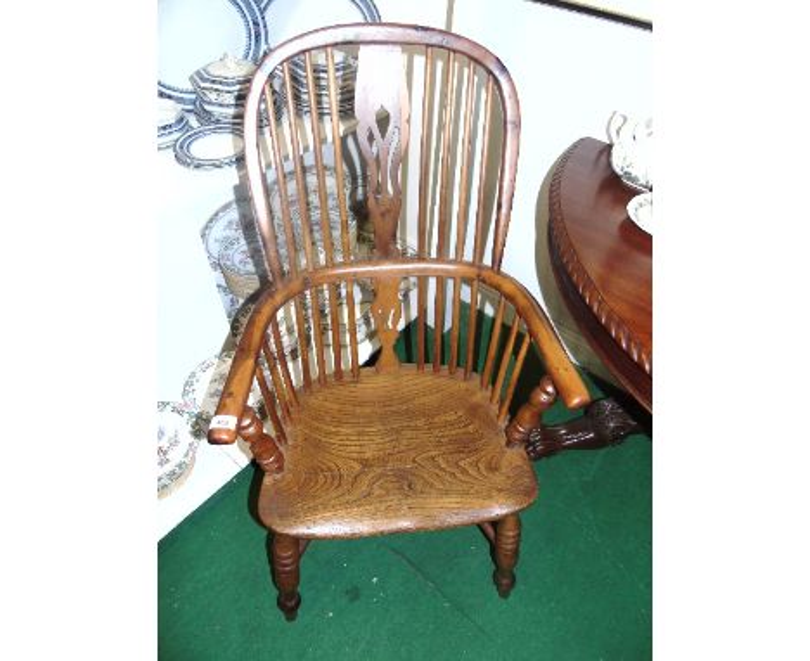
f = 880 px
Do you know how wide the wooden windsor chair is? 0.53 meters
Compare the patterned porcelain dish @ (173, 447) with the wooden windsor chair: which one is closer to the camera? the wooden windsor chair
